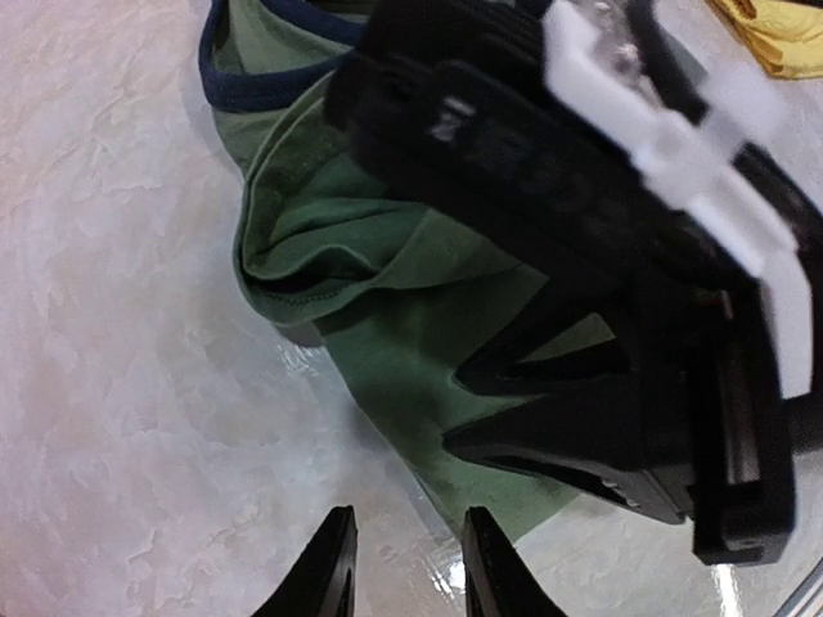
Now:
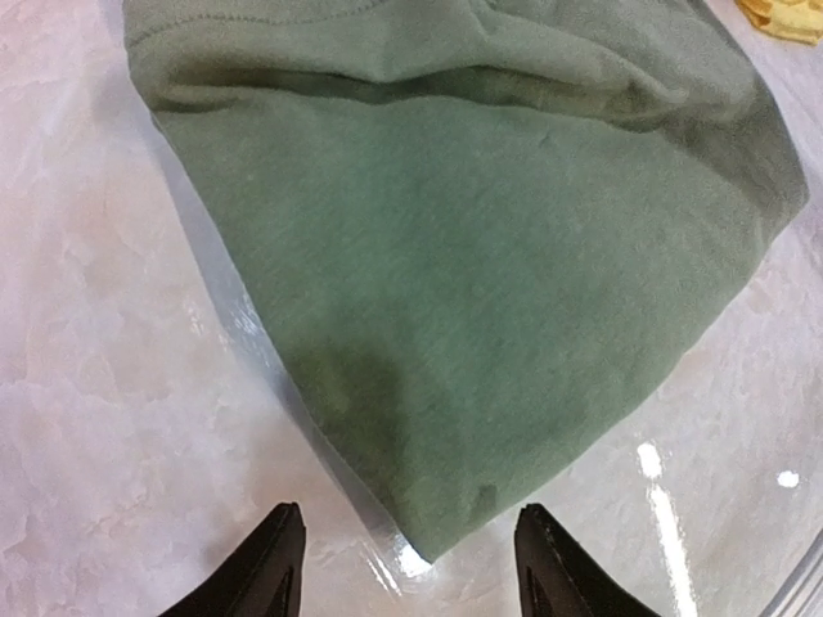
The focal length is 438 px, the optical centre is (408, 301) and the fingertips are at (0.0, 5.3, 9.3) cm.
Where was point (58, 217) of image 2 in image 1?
[179, 306]
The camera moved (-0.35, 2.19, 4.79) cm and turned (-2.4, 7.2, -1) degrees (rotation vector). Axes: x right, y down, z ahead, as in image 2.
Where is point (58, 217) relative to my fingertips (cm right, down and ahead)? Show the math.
In image 1: (179, 306)
Lens distortion: too large to triangulate
Depth by eye ≈ 11.6 cm
Right of the camera ≈ -12.1 cm
Down from the camera ≈ -2.9 cm
From the fingertips = (right, down, depth) - fingertips = (-12.1, -2.9, 11.6) - (0.0, 5.3, 9.3) = (-12.1, -8.2, 2.3) cm
Is that point where the fingertips would close? no
